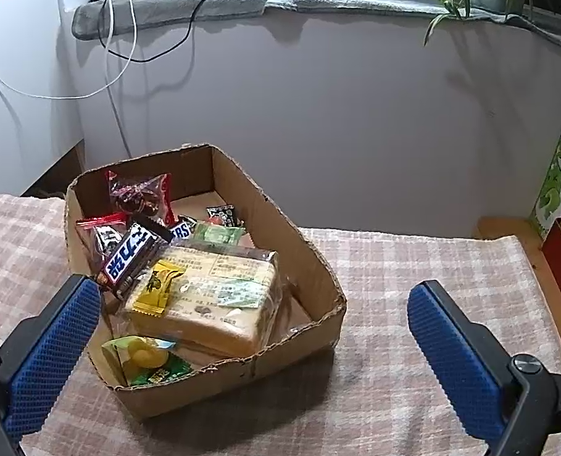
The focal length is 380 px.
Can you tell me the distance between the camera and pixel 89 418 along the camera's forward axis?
8.93 inches

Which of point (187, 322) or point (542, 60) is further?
point (542, 60)

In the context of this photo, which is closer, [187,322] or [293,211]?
[187,322]

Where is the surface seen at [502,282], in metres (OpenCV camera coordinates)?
(0.222, 0.062, 0.334)

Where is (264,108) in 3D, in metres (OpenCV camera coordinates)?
(-0.030, -0.233, 0.721)

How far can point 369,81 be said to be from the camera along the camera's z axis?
657mm

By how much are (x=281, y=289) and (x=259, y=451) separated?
14.0cm

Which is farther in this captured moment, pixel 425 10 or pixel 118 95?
pixel 118 95

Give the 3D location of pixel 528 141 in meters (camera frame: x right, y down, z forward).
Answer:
(0.540, -0.163, 0.680)

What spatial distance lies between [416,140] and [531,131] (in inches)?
10.66

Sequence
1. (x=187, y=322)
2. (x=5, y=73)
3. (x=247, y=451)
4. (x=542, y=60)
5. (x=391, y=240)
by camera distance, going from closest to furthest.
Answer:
(x=247, y=451)
(x=187, y=322)
(x=391, y=240)
(x=5, y=73)
(x=542, y=60)

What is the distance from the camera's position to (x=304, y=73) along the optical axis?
0.665m

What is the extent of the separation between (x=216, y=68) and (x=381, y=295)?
551 millimetres

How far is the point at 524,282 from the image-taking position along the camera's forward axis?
0.325 meters

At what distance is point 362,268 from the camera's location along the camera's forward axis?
357mm

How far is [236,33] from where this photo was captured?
24.96 inches

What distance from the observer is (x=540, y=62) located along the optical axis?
0.568m

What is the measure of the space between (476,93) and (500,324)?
51.7 cm

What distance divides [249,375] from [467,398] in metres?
0.177

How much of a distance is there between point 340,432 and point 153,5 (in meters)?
0.731

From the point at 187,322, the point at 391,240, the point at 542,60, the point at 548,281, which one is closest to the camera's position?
the point at 187,322

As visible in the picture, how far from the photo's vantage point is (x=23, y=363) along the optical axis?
0.216 feet

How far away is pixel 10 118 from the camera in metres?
0.567
